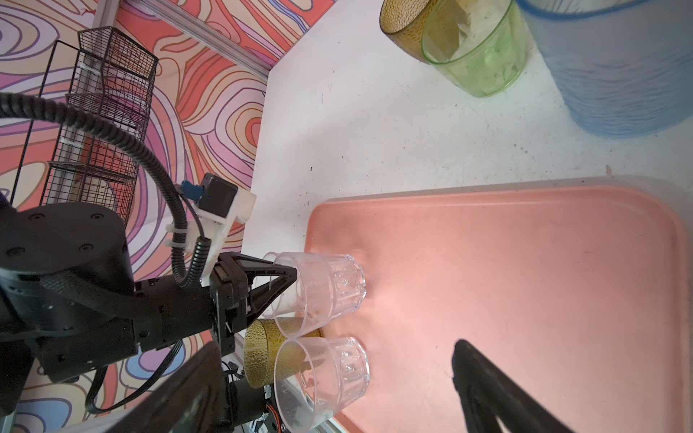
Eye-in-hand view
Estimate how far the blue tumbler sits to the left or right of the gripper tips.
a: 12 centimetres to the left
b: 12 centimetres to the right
b: 12 centimetres to the right
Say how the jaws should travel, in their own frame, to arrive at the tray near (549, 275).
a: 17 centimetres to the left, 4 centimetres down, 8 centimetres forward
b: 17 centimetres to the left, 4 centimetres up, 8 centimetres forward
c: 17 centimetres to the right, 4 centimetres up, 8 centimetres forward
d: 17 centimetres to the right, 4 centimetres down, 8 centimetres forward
d: 17 centimetres to the right, 4 centimetres down, 8 centimetres forward
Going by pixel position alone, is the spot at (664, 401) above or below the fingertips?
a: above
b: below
b: below
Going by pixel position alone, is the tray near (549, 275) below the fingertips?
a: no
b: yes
a: no
